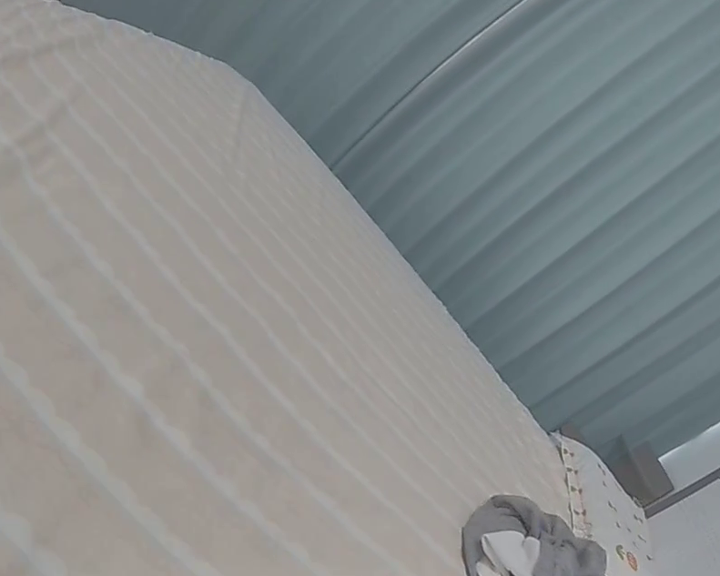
Operator: is the camera less than 1 m away from the point at (457, 210)
Robot: No.
Operator: Tell me how far into the scene the point at (631, 56) sits, measured from the camera. Report lengths in m.
Robot: Approximately 1.5 m.
Operator: How far is the point at (624, 398) from where the picture was taken (m)?
Robot: Approximately 1.7 m.
Operator: Which is nearest the camera out of the point at (100, 510) and the point at (237, 392)?
Robot: The point at (100, 510).
Operator: For this photo, is the point at (714, 126) or the point at (54, 487) closer to the camera?
Robot: The point at (54, 487).
Operator: Please give distance of the point at (457, 210) from the point at (714, 126). Report lengths in m.
Robot: Approximately 1.0 m.
